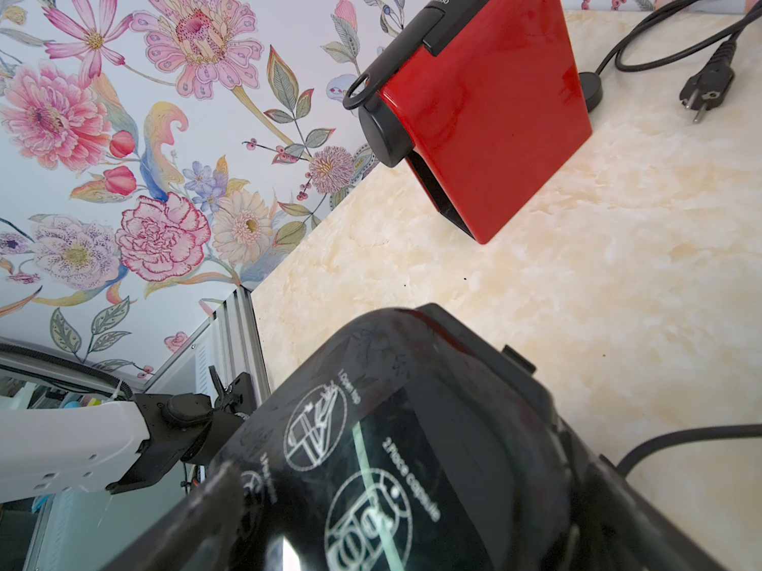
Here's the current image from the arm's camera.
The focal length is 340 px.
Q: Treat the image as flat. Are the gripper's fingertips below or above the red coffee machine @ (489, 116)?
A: The gripper's fingertips appear below the red coffee machine @ (489, 116) in the image.
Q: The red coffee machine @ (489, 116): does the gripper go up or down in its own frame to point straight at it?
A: Go up.
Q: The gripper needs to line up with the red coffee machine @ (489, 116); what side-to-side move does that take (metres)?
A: It's 0.074 m to the right.
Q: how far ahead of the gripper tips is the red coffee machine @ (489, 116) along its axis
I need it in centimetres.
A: About 30.9 cm, forward only.
